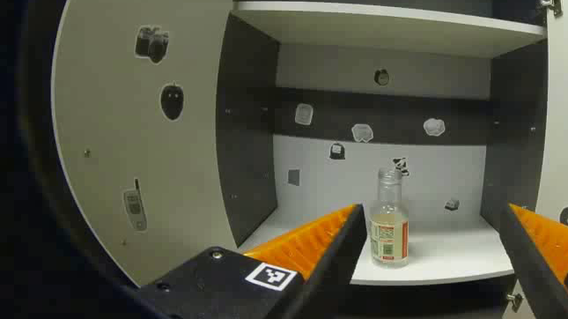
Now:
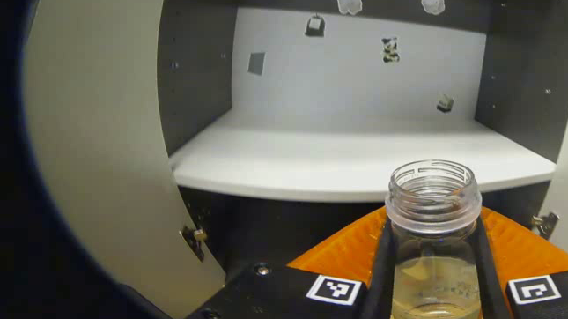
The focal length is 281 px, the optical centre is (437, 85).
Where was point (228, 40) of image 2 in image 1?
[269, 161]
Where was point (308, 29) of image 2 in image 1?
[332, 153]
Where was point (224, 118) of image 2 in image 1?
[273, 216]
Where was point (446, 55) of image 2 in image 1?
[449, 166]
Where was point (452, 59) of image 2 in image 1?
[455, 169]
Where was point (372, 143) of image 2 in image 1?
hidden
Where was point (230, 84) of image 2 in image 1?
[275, 192]
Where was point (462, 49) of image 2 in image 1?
[464, 160]
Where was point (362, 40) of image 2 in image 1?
[376, 161]
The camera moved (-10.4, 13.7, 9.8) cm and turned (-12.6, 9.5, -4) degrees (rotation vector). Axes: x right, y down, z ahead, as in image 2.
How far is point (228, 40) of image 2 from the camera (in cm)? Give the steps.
In image 1: (269, 161)
Lens distortion: too large to triangulate
Estimated depth: about 37.8 cm
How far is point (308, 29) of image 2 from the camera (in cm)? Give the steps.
In image 1: (332, 153)
Lens distortion: too large to triangulate
Estimated depth: about 45.3 cm
